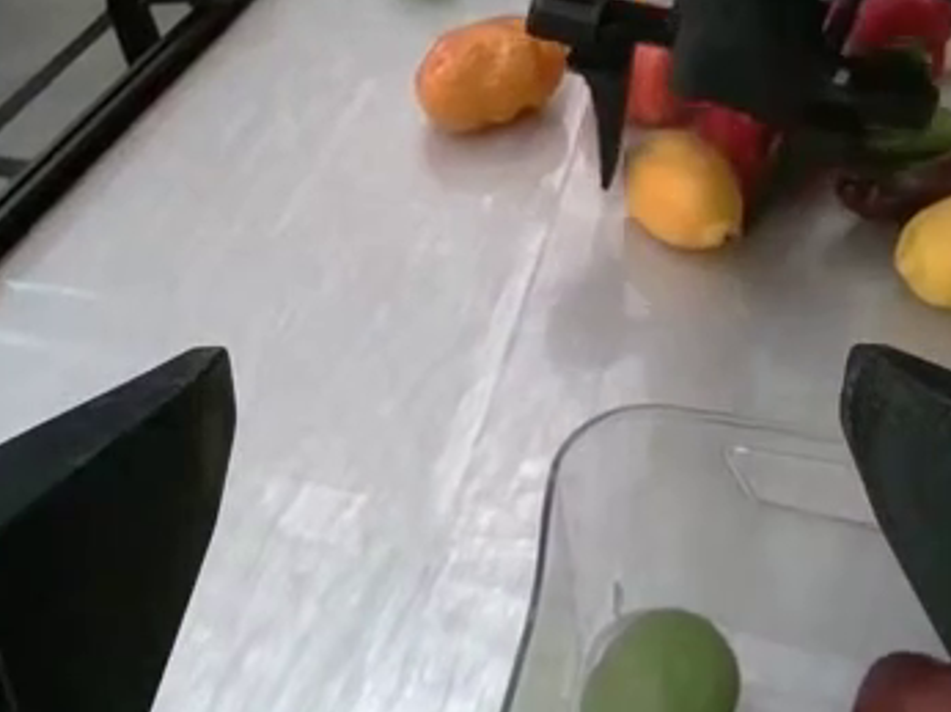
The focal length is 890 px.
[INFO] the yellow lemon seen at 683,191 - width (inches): 2.1
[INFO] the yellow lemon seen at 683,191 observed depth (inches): 16.8
